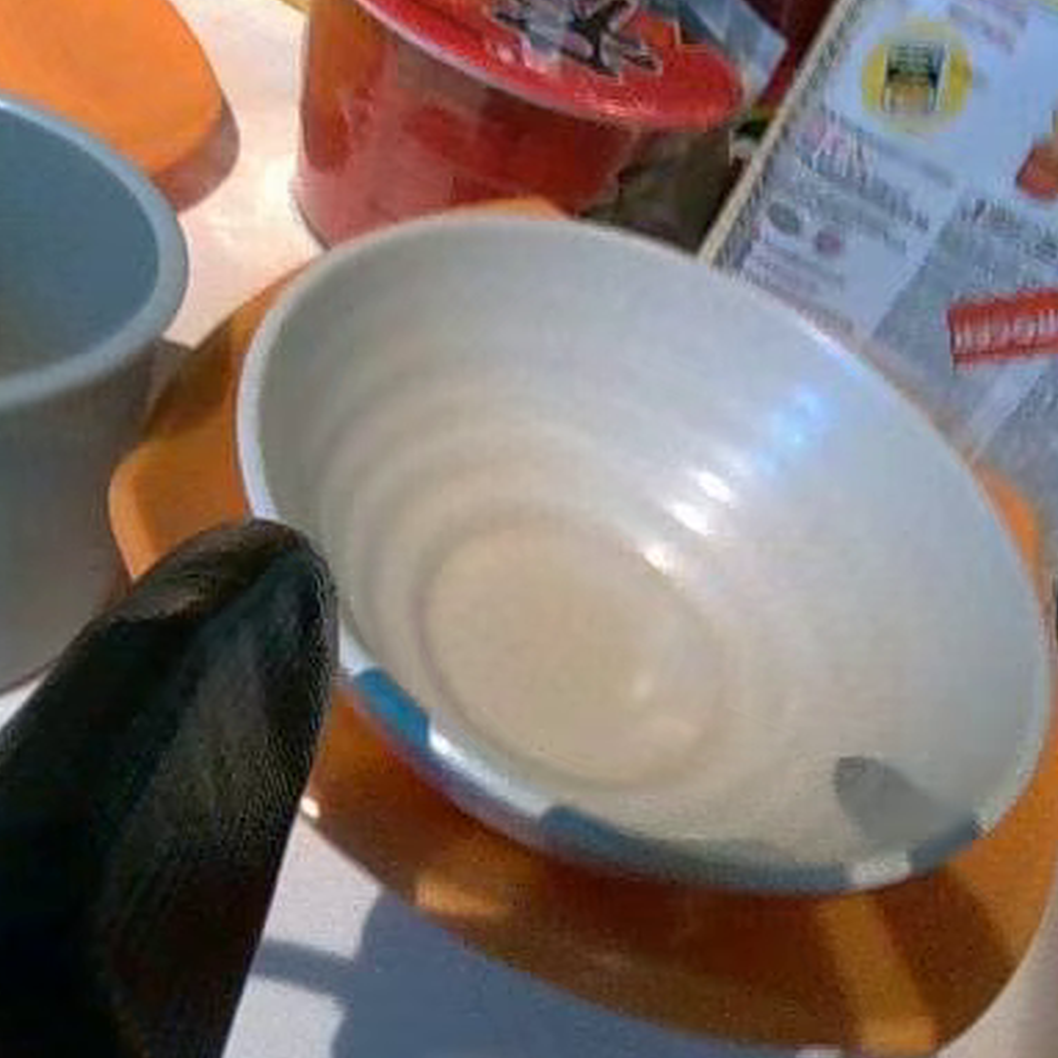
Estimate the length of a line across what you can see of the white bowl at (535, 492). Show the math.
Actual size ≈ 14.6 cm
Opposite edges: (277, 308), (997, 821)
Size in the image = √((997 - 277)² + (821 - 308)²) = 884 px
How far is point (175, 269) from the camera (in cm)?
17.8
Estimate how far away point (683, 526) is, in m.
0.24
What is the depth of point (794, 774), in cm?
20.0
